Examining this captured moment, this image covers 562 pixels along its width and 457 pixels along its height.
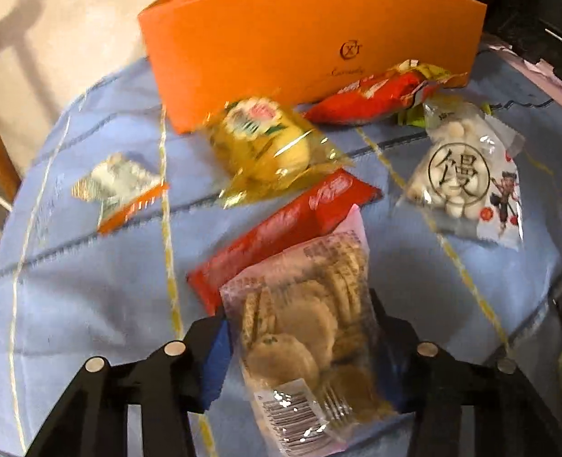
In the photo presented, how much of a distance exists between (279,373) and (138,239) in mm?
129

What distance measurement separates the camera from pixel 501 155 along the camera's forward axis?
0.132m

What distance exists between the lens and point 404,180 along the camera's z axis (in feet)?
0.569

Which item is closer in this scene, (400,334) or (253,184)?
(400,334)

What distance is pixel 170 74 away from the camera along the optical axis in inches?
7.01

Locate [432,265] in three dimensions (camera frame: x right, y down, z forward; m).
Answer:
(0.082, 0.021, 0.137)

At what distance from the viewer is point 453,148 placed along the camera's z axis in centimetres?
15.0

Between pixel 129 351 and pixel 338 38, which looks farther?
pixel 338 38

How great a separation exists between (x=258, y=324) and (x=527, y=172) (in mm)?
245

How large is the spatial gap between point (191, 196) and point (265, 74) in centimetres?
11.3

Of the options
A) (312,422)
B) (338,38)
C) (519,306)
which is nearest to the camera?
(312,422)

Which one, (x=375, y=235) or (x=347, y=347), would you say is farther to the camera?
(x=375, y=235)

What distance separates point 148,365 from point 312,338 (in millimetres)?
56

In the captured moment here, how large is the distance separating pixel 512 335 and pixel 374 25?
24.7 cm

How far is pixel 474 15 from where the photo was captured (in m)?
0.172

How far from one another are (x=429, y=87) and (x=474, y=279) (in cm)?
12.6

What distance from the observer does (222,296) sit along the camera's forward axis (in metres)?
0.110

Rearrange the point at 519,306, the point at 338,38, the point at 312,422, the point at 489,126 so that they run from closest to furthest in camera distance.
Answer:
the point at 312,422
the point at 519,306
the point at 489,126
the point at 338,38

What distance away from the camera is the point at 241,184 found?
0.558 ft

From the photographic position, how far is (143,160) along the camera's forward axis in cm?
21.3

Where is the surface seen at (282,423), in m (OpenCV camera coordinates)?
(-0.001, 0.069, 0.082)

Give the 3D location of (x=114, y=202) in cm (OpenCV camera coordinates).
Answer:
(-11.9, -1.8, 17.4)

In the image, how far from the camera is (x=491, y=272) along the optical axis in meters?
0.129
